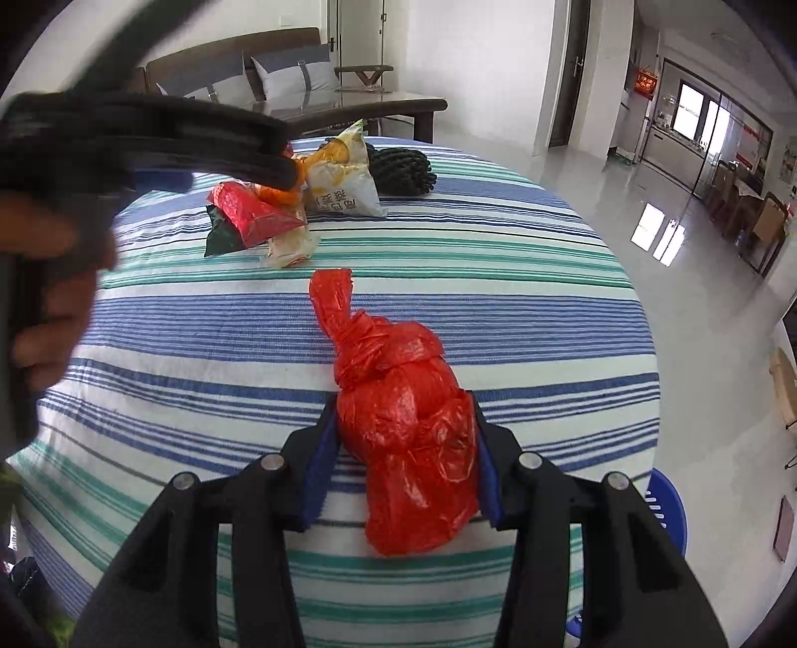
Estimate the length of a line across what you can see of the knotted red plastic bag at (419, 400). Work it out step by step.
Real span ~ 4.4 cm
Edges: (338, 418), (464, 391)
Span in the image = sqrt((464 - 338)**2 + (418 - 391)**2) = 129 px
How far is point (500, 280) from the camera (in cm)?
19.7
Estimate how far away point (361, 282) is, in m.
0.190
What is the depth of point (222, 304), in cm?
17.5
